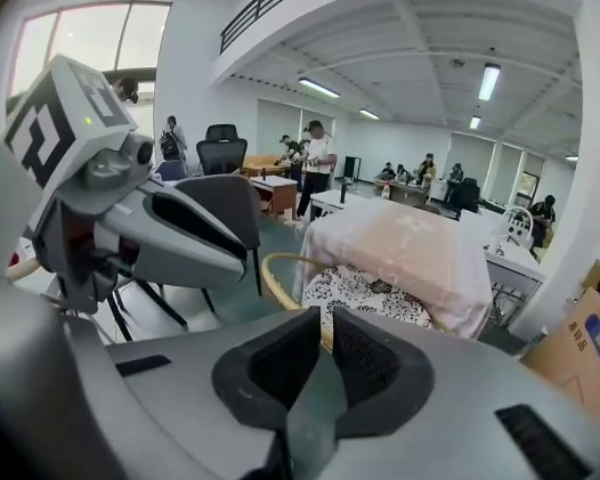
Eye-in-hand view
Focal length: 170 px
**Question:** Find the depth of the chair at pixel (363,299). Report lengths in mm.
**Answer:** It's roughly 561mm from the lens.

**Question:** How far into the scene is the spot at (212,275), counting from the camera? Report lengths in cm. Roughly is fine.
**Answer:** 11cm.

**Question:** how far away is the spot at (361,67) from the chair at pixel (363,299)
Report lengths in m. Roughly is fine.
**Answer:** It's about 3.63m.

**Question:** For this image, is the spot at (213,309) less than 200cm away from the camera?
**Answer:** yes

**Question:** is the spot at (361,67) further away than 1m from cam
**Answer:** yes

